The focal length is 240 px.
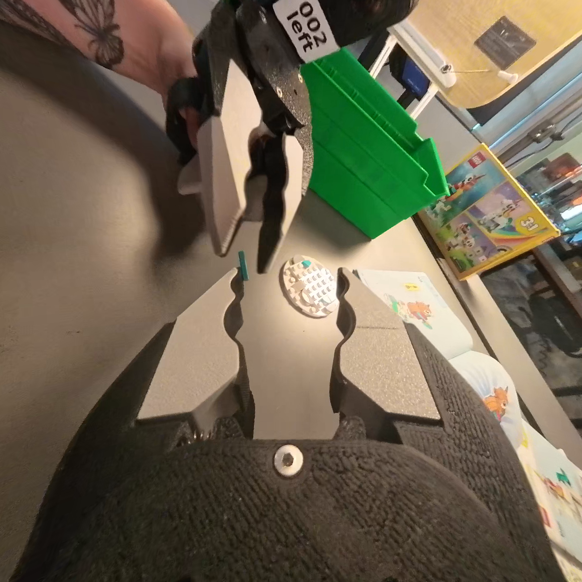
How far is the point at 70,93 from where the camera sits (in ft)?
0.626

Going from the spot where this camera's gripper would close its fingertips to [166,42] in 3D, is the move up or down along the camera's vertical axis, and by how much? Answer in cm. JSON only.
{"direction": "up", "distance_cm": 15.5}

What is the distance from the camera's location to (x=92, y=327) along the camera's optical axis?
129 mm

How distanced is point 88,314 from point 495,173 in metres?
0.567

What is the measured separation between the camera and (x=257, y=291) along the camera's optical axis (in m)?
0.197

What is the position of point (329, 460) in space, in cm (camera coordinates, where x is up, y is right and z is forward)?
(-3.5, 0.8, 5.0)

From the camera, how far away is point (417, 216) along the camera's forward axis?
1.652ft

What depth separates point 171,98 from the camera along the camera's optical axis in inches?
5.53

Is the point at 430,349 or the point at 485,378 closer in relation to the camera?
the point at 430,349

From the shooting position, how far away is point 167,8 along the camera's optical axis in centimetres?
17.0

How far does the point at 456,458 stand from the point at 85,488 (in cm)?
7.8

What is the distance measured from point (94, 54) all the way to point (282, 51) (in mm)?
147

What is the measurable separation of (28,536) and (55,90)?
272mm

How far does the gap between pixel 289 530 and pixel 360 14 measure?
0.222m

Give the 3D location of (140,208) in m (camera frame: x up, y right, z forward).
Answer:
(0.059, -0.109, 0.176)

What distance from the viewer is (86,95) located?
198mm

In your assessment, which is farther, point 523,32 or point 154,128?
point 523,32

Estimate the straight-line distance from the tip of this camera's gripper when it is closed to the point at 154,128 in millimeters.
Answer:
194

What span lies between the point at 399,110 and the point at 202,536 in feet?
1.667

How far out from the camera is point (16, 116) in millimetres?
159

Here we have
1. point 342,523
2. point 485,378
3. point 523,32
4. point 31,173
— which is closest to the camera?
point 342,523

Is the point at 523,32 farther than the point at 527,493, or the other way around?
the point at 523,32

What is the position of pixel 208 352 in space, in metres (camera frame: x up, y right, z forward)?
(-0.020, -0.027, 0.080)

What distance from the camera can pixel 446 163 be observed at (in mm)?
3717

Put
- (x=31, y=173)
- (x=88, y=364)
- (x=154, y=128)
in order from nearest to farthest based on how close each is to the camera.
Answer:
(x=88, y=364) < (x=31, y=173) < (x=154, y=128)

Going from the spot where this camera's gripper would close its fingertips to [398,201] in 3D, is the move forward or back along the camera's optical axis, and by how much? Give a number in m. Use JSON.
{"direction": "forward", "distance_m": 0.136}

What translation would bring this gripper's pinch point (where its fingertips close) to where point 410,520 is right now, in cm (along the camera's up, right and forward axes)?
(-5.3, 2.1, -11.1)
